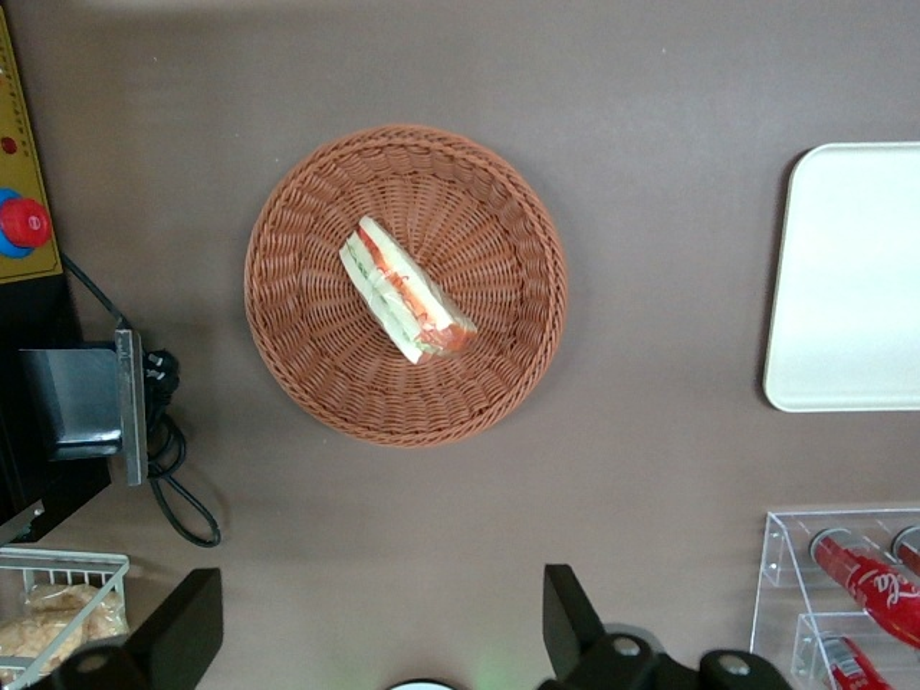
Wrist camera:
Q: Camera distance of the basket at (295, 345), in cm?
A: 54.1 centimetres
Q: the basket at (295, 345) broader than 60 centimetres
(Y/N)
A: N
